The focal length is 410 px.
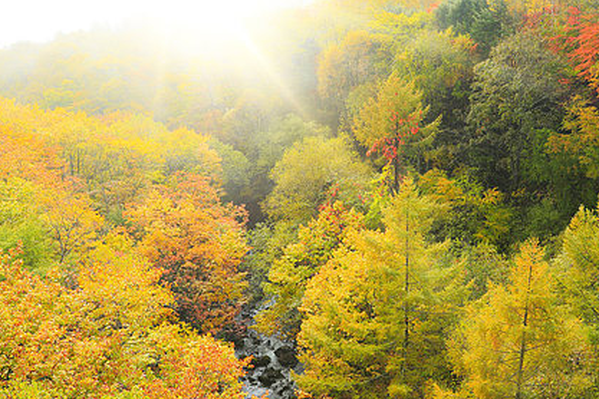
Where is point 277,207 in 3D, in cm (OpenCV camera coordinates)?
(-185, 71, 3897)

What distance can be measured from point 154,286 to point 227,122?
3445 centimetres

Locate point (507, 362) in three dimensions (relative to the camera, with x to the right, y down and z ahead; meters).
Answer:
(6.82, 5.32, 12.90)

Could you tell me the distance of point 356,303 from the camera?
2041cm

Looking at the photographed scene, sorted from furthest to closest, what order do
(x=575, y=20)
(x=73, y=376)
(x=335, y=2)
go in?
(x=335, y=2) > (x=575, y=20) > (x=73, y=376)

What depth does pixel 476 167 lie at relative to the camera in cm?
3361

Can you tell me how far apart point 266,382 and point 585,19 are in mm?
37007

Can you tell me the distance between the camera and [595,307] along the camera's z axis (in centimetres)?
1551

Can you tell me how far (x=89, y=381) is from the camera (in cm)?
1417

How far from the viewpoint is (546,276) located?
1236 centimetres

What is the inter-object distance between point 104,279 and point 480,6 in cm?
4050

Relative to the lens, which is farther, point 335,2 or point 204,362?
point 335,2

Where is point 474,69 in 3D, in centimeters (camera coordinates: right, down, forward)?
(1498, -1109, 3338)

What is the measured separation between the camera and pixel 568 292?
1629cm

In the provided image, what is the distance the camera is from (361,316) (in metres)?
19.5

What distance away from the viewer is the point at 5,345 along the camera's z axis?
46.6 ft

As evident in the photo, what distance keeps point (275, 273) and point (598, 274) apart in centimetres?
1737

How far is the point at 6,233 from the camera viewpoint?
22947 mm

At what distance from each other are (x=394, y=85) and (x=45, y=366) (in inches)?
1045

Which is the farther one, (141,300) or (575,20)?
(575,20)

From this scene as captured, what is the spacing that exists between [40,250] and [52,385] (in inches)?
481

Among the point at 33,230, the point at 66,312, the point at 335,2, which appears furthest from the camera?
the point at 335,2

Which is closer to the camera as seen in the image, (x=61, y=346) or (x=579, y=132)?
(x=61, y=346)
